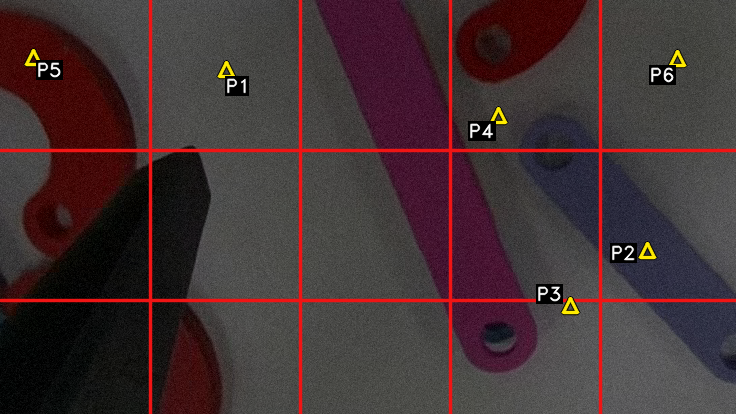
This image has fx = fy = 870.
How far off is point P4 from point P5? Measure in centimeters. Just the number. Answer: 12
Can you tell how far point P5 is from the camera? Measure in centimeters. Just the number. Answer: 24
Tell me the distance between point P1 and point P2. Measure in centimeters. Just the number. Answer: 12
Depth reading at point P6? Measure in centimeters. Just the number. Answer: 21
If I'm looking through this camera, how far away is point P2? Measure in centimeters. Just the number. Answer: 22
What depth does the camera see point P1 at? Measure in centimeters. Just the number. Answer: 23
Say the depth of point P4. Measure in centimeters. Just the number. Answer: 22
